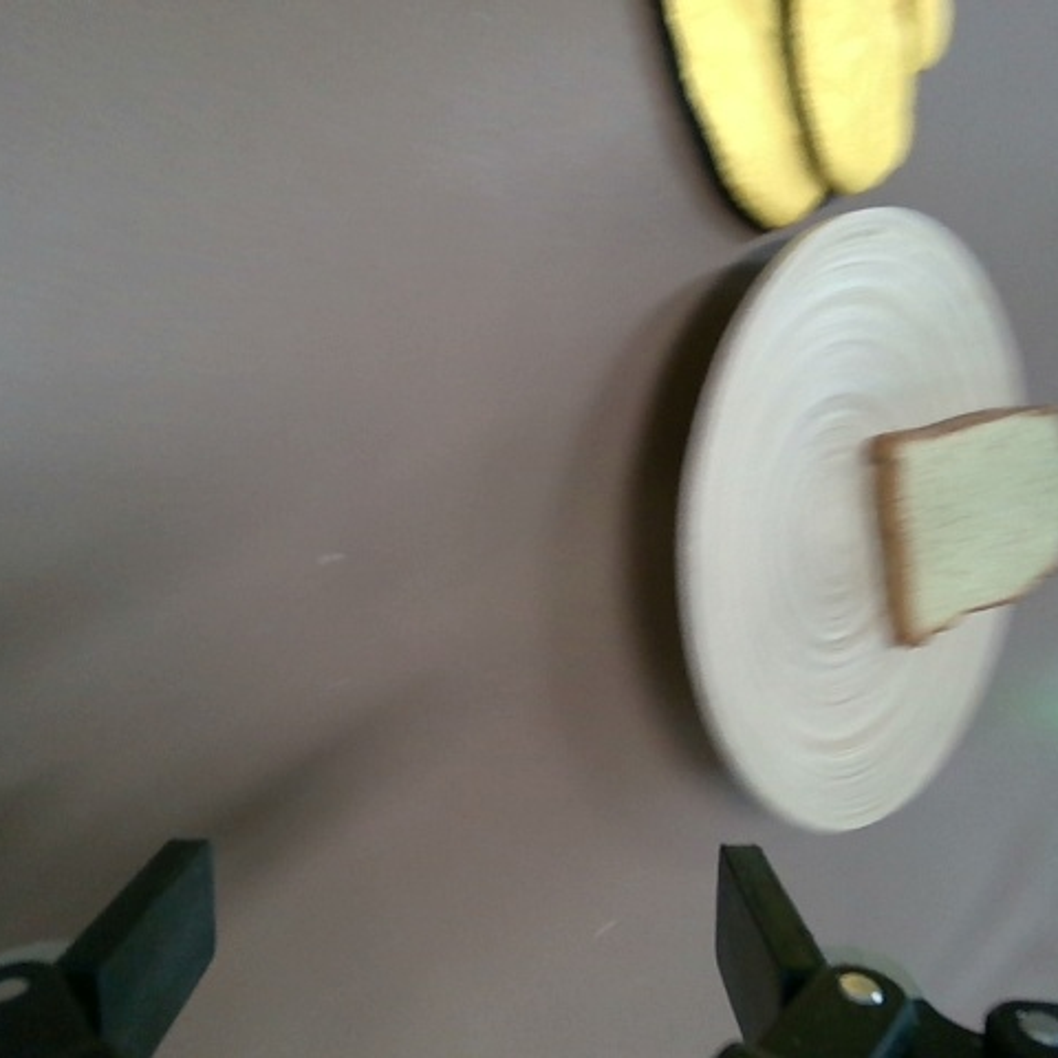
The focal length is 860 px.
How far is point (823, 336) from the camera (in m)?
0.39
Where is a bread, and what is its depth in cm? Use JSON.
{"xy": [979, 490], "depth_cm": 46.4}
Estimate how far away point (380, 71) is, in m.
0.27
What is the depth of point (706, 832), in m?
0.40
